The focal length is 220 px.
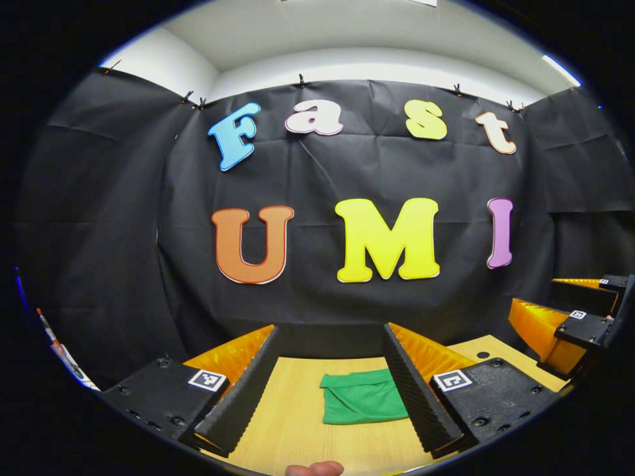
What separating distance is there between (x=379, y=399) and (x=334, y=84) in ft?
4.26

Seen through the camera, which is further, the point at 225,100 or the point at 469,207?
the point at 225,100

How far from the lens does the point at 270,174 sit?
2.315 feet

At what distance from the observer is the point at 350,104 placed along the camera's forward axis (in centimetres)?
67.8

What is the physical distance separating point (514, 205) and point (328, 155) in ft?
2.41

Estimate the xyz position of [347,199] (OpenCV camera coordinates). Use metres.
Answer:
(0.093, -0.135, 0.645)

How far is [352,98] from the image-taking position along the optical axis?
0.68 metres

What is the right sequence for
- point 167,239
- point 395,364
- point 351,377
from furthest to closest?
point 167,239 → point 351,377 → point 395,364

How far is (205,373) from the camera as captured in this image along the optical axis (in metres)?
0.06

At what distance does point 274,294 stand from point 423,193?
24.03 inches

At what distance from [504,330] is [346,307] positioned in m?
0.68

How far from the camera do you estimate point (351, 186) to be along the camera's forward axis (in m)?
0.65

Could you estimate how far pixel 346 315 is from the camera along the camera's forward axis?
2.002 feet

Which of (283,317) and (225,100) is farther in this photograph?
(225,100)

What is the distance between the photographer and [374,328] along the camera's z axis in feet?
1.95

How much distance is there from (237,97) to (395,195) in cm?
92.0

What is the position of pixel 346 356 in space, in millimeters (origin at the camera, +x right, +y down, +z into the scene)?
(91, 452, 607)

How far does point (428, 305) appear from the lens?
0.57 metres

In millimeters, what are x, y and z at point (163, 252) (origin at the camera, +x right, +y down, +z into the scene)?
(-611, 61, 670)

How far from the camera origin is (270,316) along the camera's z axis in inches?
25.45

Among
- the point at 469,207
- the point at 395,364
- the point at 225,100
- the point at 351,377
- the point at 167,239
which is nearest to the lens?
the point at 395,364

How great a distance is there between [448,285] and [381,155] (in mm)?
531

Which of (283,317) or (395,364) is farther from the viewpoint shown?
(283,317)
